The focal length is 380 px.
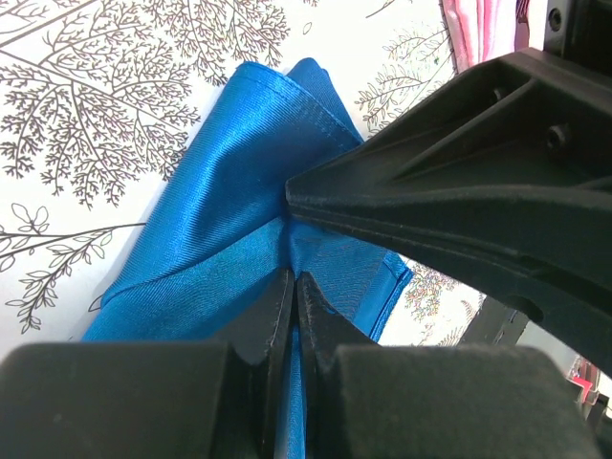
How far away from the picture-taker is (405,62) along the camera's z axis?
171mm

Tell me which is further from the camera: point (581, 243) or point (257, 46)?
point (257, 46)

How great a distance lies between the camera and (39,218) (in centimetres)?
9.6

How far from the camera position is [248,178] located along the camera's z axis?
0.386 feet

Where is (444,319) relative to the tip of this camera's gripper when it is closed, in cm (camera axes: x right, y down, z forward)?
(10.6, 4.4, 11.9)

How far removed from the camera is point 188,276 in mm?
115

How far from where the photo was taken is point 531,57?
4.17 inches

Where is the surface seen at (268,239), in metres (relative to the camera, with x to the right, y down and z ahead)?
(-0.011, 0.002, 0.134)

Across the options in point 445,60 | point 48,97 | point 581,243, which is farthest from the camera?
point 445,60

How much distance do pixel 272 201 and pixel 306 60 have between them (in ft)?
0.172

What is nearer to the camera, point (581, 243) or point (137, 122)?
point (581, 243)

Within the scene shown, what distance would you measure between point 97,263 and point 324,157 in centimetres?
8.1

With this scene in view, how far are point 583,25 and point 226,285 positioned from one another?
12.6 centimetres

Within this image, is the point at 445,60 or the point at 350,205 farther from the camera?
the point at 445,60

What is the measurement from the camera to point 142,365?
0.032 m

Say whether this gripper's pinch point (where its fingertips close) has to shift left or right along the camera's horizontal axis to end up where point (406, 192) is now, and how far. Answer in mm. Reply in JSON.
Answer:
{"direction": "right", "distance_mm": 31}

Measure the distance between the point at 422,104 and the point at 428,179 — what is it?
31mm

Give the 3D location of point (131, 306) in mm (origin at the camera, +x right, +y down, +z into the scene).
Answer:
(-48, 21, 107)

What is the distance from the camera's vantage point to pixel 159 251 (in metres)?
0.108

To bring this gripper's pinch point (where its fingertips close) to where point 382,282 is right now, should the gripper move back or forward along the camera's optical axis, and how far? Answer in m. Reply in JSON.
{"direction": "forward", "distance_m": 0.046}

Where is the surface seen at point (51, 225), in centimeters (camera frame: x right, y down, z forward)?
(-6.5, -0.2, 9.8)

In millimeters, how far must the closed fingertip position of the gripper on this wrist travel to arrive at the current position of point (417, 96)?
109

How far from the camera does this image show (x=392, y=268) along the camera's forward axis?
197 millimetres

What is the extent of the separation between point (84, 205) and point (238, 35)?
0.069 meters

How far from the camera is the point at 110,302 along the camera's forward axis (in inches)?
4.29

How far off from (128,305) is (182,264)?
1.9 centimetres

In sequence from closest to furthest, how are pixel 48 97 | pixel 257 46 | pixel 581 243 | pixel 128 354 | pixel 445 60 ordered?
pixel 128 354, pixel 581 243, pixel 48 97, pixel 257 46, pixel 445 60
